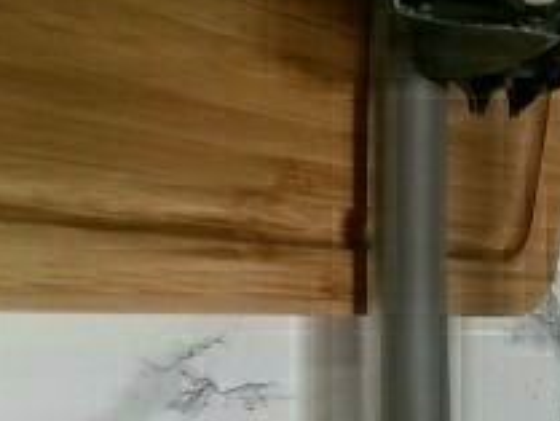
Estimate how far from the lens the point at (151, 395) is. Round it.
0.17 m.
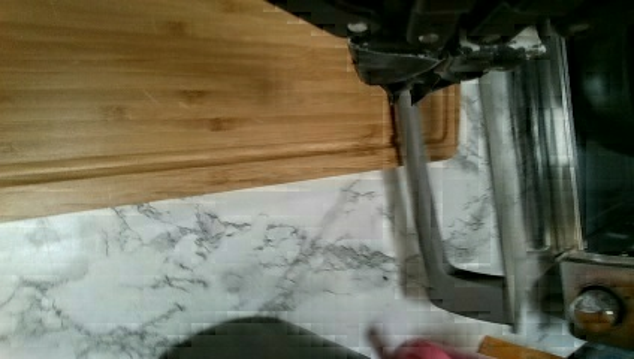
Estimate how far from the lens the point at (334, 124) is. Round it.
0.30 m.
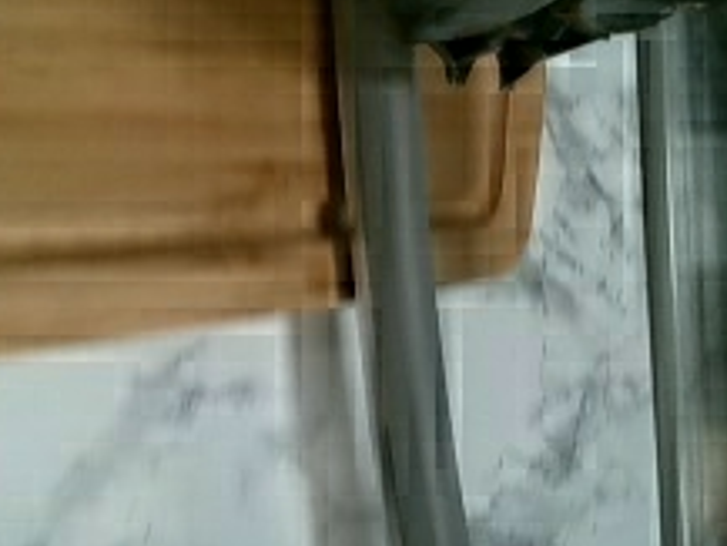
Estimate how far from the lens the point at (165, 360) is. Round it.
0.21 m.
